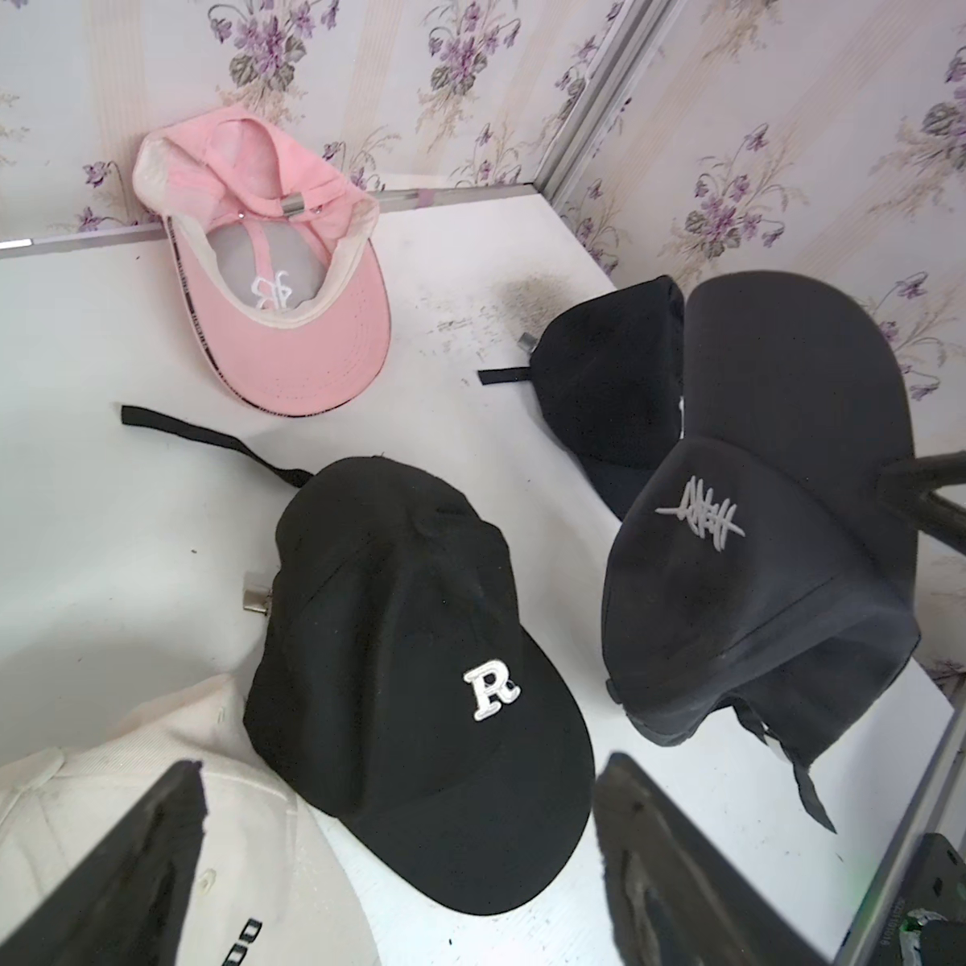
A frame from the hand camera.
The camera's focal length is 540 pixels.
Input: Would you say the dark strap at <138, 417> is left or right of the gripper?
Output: Left
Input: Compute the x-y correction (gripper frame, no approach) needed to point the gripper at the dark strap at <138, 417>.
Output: Left 187 millimeters, down 49 millimeters
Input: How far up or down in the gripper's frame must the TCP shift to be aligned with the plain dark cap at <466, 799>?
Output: Down 218 millimeters
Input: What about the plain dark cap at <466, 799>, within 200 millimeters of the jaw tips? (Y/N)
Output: N
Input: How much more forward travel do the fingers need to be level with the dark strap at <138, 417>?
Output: Approximately 294 millimeters
